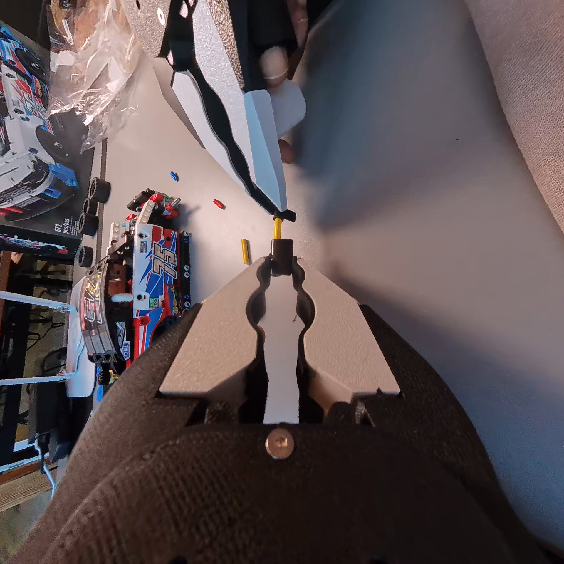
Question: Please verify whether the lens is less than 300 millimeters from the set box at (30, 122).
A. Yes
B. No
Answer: B

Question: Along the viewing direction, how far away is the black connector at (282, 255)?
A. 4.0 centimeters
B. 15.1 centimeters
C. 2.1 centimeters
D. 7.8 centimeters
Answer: B

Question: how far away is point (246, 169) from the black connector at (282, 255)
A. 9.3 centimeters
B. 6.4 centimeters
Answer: B

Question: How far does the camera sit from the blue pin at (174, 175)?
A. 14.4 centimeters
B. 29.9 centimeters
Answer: B

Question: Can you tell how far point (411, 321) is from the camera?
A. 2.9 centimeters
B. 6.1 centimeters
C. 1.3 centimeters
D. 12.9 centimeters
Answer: D

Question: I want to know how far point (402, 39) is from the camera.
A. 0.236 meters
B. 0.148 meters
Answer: B

